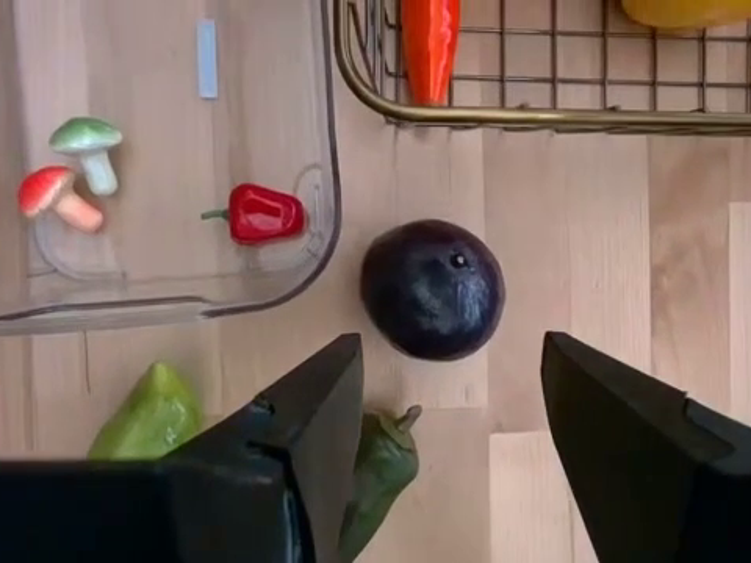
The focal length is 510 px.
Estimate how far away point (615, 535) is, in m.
0.08
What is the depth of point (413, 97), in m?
0.26
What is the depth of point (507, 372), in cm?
27.6
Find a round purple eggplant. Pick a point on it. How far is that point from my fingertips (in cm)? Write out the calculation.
Where the fingertips would meet: at (449, 370), depth ~ 10.9 cm
Round purple eggplant: at (434, 288), depth ~ 22.0 cm
Ahead = object depth - fingertip depth = 22.0 - 10.9 = 11.1 cm
Right of the fingertips ~ 0.4 cm
Down from the fingertips ~ -1.7 cm
Straight-line distance = sqrt(ahead**2 + right**2 + down**2) = sqrt(11.1**2 + 0.4**2 + (-1.7)**2) = 11.2 cm
